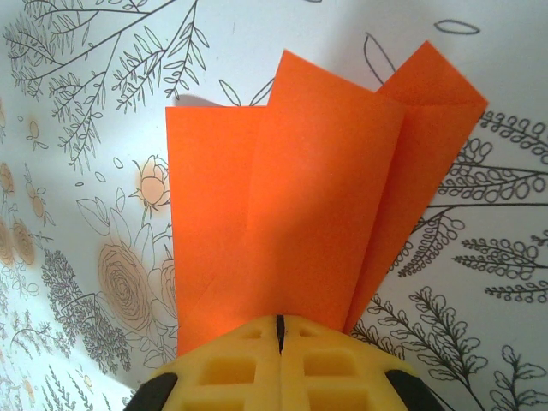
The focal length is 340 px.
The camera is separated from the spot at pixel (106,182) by 5.2 inches.
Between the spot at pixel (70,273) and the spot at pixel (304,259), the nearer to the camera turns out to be the spot at pixel (304,259).
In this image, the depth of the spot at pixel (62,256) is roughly 6.8 inches.
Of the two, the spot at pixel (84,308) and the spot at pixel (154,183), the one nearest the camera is the spot at pixel (154,183).
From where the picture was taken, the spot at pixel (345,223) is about 2.9 inches away.
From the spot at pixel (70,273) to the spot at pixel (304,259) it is 5.7 inches.
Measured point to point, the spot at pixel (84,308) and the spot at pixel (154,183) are 4.0 inches apart.
